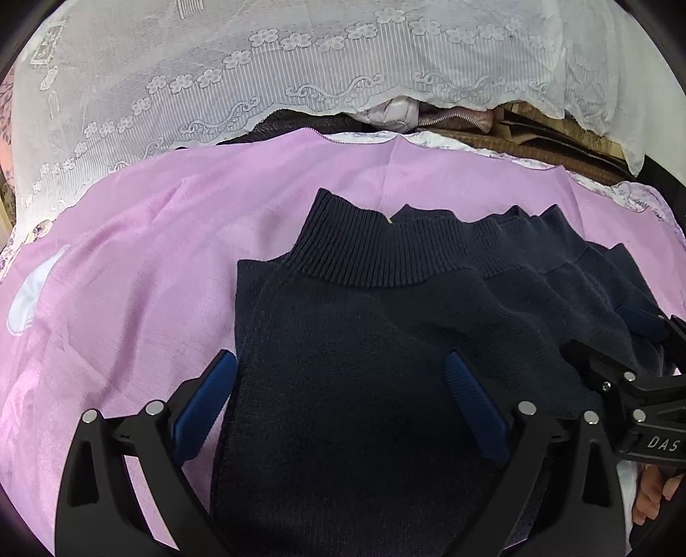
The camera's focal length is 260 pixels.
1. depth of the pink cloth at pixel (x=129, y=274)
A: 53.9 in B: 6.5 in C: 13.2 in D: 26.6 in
B: 6.5 in
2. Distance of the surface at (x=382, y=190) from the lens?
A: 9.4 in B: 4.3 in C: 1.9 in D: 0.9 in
A: 9.4 in
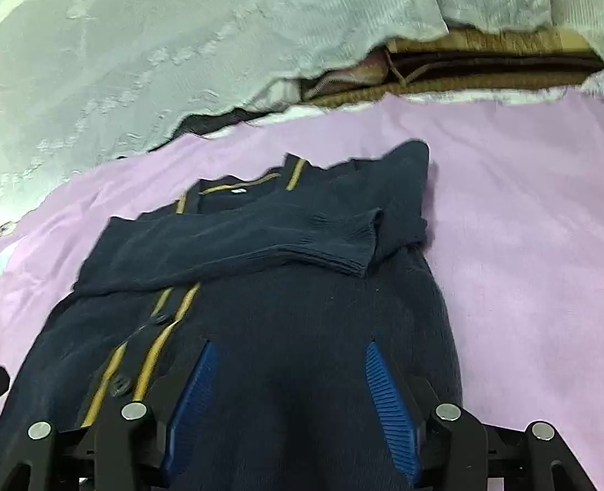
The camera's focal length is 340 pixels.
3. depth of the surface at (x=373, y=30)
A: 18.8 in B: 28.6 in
A: 18.8 in
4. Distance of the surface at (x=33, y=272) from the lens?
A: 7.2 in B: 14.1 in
B: 14.1 in
